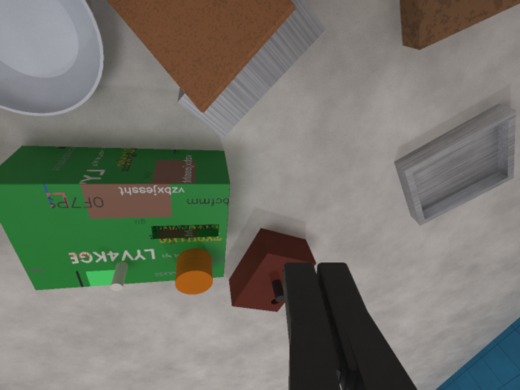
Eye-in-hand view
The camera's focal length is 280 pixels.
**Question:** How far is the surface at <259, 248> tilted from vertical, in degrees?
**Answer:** 0

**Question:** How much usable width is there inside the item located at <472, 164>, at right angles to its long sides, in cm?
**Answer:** 7.4

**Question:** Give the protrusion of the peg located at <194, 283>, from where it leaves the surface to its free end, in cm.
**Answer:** 2.3

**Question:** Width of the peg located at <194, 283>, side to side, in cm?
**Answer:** 2.8

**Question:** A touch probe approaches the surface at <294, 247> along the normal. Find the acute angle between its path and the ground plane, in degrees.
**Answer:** 0

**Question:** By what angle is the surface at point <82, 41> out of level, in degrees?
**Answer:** 28

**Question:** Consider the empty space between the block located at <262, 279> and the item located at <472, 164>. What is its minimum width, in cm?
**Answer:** 11.5

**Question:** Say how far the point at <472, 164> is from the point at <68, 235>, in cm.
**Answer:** 36.7

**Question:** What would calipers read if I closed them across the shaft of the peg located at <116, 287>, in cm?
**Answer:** 0.8

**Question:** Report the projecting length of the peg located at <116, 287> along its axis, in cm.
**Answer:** 2.1

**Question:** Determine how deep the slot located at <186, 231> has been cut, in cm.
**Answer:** 0.9

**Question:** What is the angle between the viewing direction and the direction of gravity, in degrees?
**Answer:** 37

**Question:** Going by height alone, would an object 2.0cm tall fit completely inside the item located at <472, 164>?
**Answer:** No.

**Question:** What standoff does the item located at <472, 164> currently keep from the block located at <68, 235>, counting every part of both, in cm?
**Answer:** 16.5

